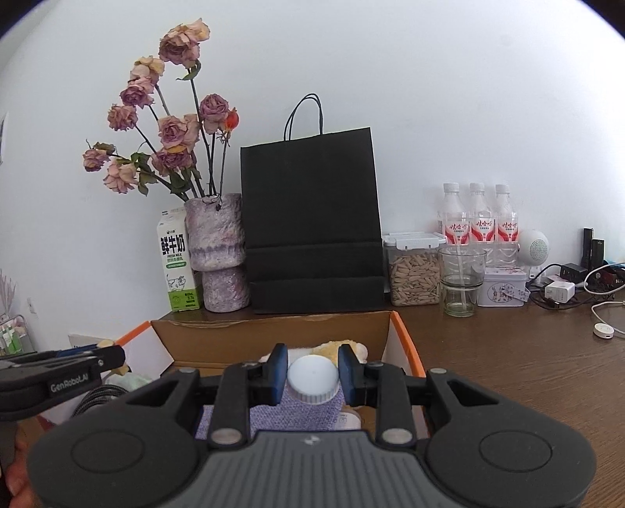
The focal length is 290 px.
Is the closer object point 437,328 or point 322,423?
point 322,423

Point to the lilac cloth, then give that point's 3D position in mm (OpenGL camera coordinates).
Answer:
[297, 414], at (-10, -87, -178)

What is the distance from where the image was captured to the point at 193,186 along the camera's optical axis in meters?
0.514

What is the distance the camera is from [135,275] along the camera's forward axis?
748mm

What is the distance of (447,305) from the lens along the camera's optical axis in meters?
0.466

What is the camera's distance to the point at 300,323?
1.105ft

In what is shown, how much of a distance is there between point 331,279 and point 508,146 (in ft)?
1.652

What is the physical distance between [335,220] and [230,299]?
0.890 feet

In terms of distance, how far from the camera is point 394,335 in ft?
0.960

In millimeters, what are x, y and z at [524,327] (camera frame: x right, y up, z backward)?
(334, -71, -366)

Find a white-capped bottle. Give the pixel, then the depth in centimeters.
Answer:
(313, 378), 11.8 centimeters

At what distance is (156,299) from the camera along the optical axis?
754 millimetres

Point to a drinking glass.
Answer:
[463,281]

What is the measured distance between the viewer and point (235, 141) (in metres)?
0.591

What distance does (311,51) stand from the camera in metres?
0.505

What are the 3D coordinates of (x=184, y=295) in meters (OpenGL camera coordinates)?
(-0.293, -0.030, -0.617)

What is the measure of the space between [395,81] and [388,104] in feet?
0.206

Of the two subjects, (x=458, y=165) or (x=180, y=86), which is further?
(x=180, y=86)

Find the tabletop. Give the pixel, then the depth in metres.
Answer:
(508,352), 0.314 metres

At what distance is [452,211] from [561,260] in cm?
35.0

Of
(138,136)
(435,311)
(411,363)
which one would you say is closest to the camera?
(411,363)
